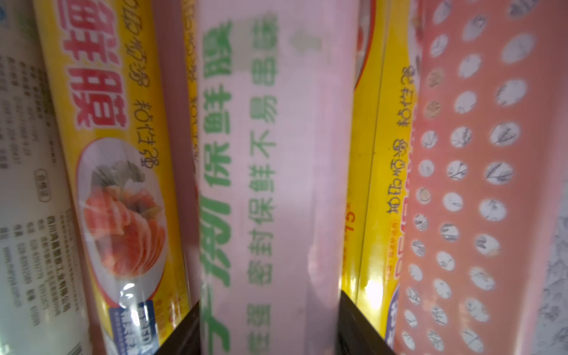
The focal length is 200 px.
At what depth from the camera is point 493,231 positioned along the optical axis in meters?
0.091

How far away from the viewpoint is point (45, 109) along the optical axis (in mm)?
84

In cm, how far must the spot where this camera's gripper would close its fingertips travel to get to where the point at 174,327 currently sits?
5.7

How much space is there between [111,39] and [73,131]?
1.44 inches

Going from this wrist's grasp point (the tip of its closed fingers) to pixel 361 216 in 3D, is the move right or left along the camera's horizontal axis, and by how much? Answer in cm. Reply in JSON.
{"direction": "right", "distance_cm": 4.6}

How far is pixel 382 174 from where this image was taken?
10.7cm

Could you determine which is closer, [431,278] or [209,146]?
[209,146]

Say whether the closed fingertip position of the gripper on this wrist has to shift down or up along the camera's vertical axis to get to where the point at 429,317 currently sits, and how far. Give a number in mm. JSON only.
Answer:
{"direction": "down", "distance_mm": 23}

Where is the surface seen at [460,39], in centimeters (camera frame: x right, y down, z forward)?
(8.6, -6.3, 9.4)

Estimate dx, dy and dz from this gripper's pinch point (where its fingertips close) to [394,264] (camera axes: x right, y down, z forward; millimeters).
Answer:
(68, -5, 21)

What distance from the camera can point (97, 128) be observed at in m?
0.078

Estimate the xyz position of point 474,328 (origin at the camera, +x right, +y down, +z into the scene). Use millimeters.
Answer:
(99, 69, 100)

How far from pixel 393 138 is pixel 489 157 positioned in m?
0.040

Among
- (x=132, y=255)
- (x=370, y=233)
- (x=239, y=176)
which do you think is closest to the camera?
(x=239, y=176)

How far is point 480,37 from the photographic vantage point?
8.9 cm

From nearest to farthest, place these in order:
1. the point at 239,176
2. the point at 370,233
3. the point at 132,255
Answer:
1. the point at 239,176
2. the point at 132,255
3. the point at 370,233

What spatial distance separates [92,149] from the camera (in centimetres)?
7.8

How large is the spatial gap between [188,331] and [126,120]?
0.265 ft

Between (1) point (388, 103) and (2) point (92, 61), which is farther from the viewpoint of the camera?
(1) point (388, 103)

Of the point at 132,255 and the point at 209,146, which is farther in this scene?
the point at 132,255

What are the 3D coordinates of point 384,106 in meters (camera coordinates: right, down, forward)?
(0.054, -0.036, 0.101)

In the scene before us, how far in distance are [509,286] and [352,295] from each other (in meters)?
0.069

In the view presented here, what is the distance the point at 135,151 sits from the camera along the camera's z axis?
3.39 inches

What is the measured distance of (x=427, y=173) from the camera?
10.9 centimetres

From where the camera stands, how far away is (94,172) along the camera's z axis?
0.259 ft

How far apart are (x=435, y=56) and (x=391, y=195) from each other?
0.069m
